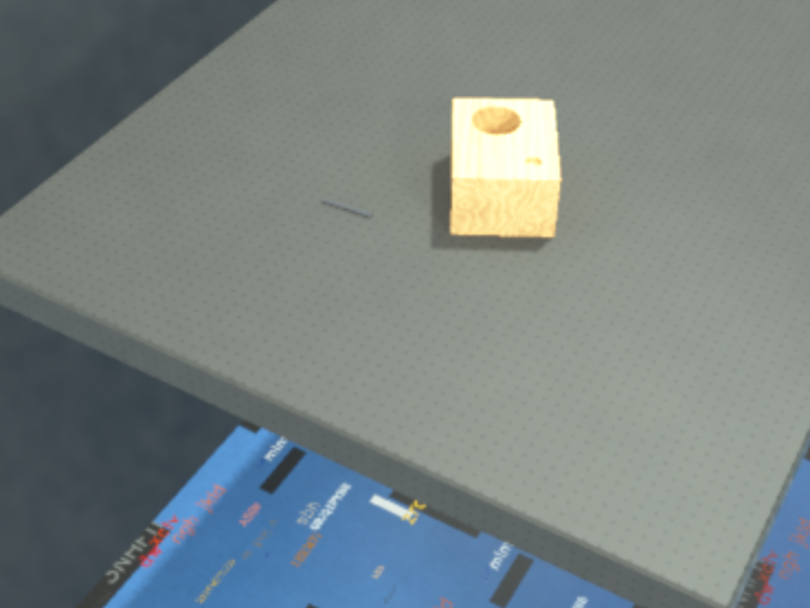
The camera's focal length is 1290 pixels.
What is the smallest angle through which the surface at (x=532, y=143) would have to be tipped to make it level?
Around 0 degrees
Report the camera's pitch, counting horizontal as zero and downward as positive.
Around 44 degrees
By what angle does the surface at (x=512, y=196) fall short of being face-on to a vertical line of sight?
Around 90 degrees
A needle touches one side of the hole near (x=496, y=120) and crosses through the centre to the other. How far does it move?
Around 3.3cm
